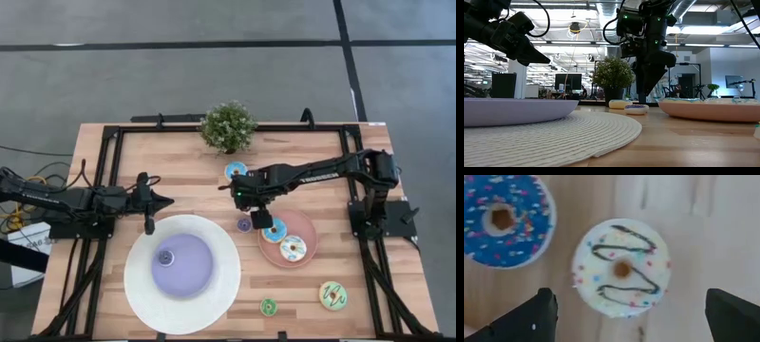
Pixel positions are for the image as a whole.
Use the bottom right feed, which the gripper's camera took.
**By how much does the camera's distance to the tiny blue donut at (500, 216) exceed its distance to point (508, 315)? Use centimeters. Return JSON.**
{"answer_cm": 4.6}

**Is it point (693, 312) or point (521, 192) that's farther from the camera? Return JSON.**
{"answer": "point (693, 312)"}

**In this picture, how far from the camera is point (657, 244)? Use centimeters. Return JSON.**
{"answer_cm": 14.0}

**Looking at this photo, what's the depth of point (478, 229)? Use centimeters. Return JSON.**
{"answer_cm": 12.7}

